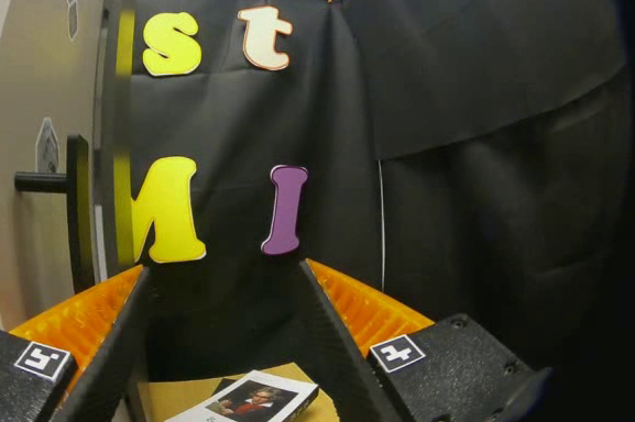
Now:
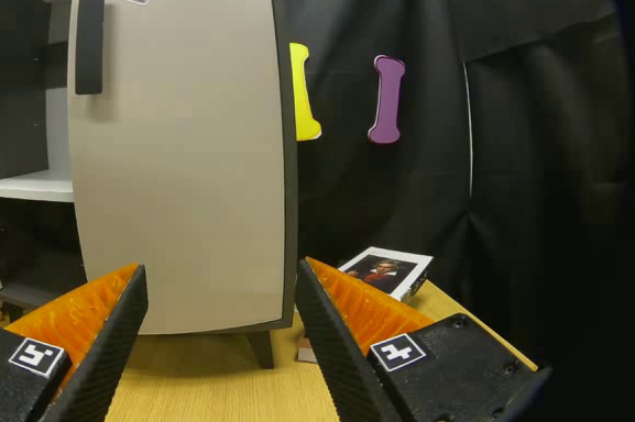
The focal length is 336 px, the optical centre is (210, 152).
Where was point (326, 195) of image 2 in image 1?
[213, 309]
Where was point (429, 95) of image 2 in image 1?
[334, 201]
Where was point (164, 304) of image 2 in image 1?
out of view
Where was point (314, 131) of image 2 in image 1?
[197, 251]
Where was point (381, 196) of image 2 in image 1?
[276, 306]
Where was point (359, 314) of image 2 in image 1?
on the gripper
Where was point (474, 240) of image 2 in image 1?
hidden
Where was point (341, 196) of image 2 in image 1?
[231, 310]
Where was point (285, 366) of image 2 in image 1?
out of view
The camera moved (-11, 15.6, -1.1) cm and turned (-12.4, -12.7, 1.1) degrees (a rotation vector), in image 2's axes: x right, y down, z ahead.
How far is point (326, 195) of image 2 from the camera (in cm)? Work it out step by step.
In image 1: (213, 309)
Lens distortion: too large to triangulate
Estimated depth: about 83.7 cm
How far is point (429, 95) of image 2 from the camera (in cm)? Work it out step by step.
In image 1: (334, 201)
Lens distortion: too large to triangulate
Estimated depth: about 79.4 cm
